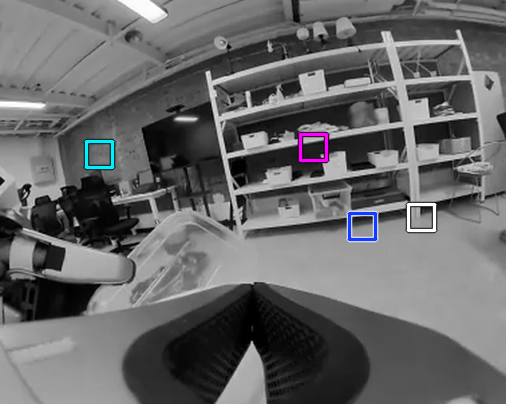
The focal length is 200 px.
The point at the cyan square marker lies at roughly 3.66 m from the camera.
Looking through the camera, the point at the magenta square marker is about 2.70 m away.
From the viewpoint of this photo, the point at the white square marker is 1.98 m away.
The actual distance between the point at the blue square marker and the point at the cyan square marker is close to 4.97 m.
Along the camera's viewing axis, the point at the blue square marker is 2.21 m out.
